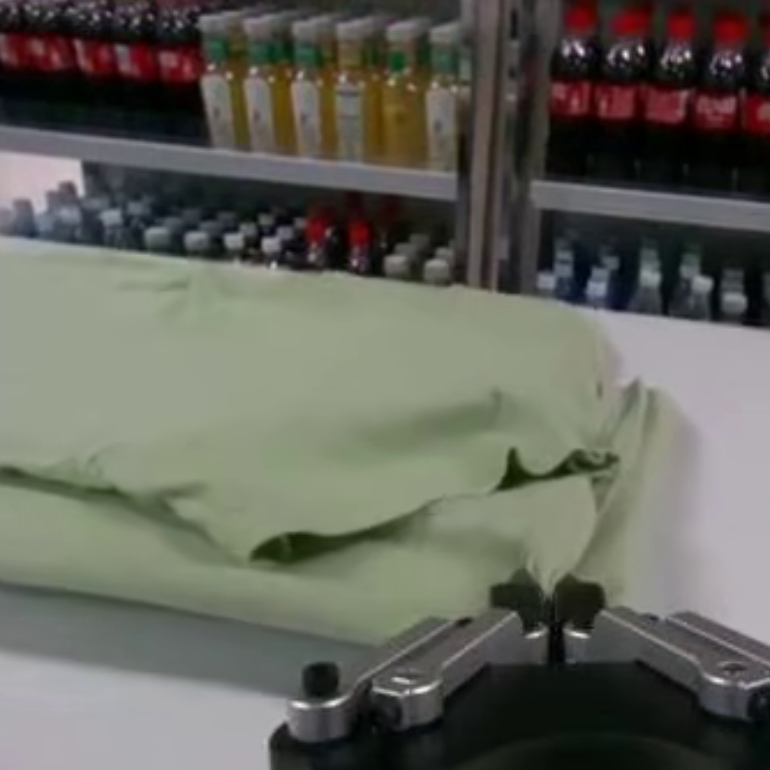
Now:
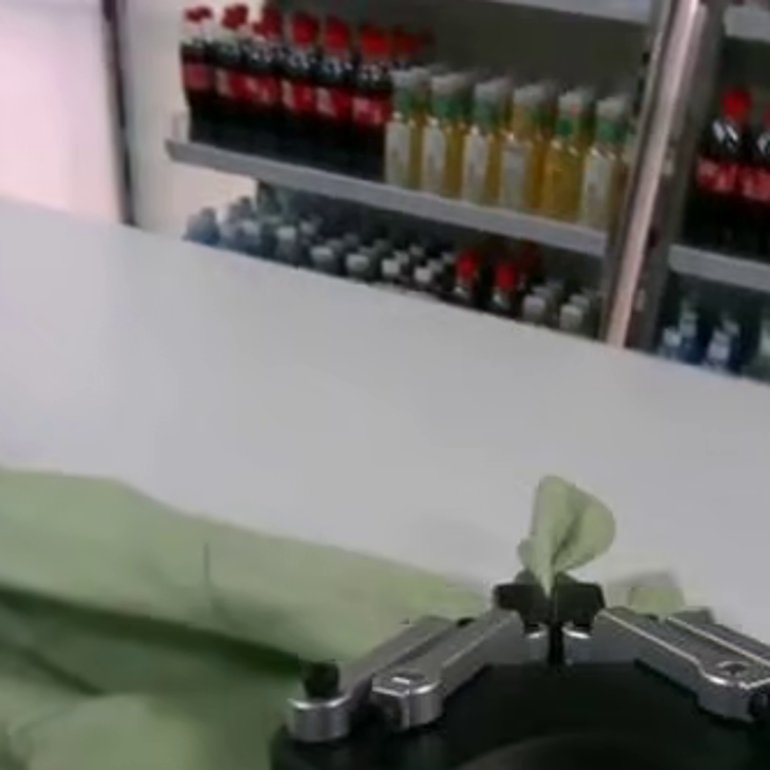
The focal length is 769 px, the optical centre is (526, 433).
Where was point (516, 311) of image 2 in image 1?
[376, 271]
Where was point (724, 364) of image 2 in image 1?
[605, 301]
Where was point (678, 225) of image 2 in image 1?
[540, 158]
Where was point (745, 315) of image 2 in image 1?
[624, 247]
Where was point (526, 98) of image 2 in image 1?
[350, 32]
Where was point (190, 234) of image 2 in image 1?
[5, 229]
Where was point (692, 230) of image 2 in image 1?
[553, 161]
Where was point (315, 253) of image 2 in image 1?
[149, 234]
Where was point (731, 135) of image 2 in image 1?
[578, 51]
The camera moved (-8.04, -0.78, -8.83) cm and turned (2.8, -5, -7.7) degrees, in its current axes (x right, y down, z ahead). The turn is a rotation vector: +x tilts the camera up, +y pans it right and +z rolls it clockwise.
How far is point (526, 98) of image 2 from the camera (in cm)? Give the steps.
In image 1: (350, 32)
Lens distortion: small
Without the rotation = (350, 32) rotated by (-2.8, 5, 7.7) degrees = (473, 69)
Shift in x = 473 - 526 = -53 px
Pixels from centre = 473 - 526 = -53 px
Depth = (focal length · move right - pixels from centre · move ahead) / shift = (769 · (-8.04) - (-53) · (-8.83)) / (-53) = (-6182.76 - 467.99) / (-53) = -6650.75 / (-53) = 125.5 cm
